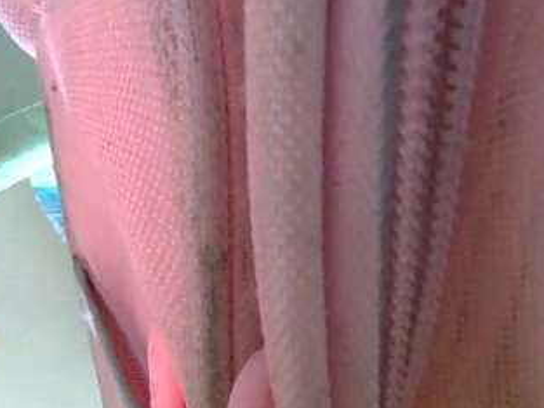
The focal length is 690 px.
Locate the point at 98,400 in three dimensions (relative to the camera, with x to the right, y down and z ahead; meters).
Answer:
(-0.200, 0.226, 0.768)

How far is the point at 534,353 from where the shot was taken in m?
0.082

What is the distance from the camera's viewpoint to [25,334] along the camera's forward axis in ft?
2.315

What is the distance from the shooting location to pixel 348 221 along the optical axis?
0.061 metres

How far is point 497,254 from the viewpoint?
3.02 inches

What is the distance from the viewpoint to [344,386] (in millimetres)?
63

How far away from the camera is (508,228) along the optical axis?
0.075 meters

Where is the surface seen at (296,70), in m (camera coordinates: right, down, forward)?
(0.002, -0.011, 0.057)

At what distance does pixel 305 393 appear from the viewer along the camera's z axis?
0.061 meters

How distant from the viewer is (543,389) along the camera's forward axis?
83 millimetres

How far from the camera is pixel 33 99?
0.453 metres
